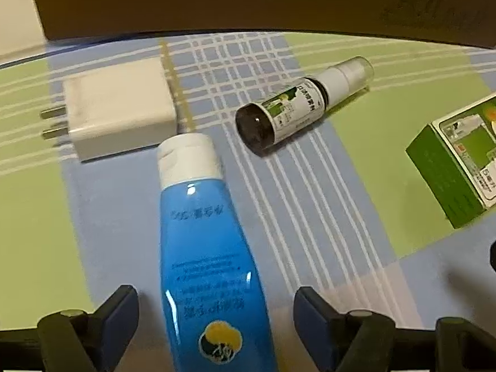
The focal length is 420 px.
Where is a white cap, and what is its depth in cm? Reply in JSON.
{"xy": [187, 158], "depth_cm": 18.0}
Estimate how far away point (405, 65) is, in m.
0.26
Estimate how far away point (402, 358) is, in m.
0.09
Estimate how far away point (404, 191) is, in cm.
21.5
